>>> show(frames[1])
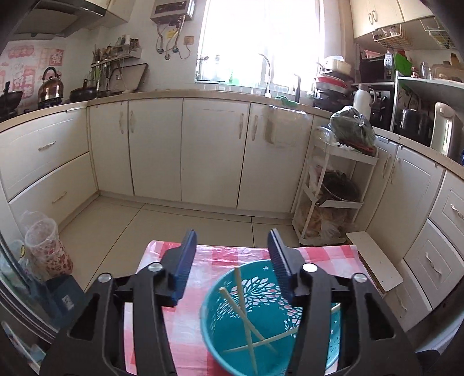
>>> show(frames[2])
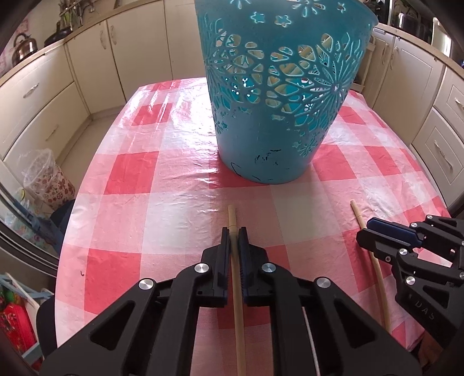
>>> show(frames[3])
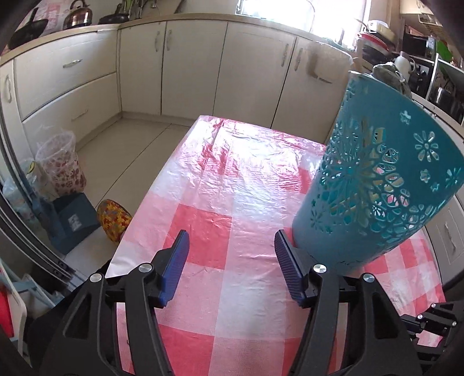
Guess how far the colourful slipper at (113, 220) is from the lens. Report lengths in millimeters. 453
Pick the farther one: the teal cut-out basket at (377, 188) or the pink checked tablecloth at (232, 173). pink checked tablecloth
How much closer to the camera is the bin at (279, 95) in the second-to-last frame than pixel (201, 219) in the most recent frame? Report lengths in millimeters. 76
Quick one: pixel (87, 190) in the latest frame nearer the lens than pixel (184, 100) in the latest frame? yep
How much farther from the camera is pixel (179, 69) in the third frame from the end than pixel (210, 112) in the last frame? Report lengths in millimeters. 182
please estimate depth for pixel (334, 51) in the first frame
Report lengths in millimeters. 1044
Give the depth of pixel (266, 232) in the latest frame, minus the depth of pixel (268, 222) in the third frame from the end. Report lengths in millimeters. -1019
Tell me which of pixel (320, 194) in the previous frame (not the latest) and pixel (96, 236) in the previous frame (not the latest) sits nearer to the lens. pixel (96, 236) in the previous frame (not the latest)
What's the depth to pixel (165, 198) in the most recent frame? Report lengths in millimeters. 166
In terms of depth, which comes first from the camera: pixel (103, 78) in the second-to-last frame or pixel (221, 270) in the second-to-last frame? pixel (221, 270) in the second-to-last frame
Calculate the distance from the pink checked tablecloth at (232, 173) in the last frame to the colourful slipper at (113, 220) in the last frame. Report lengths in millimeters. 447
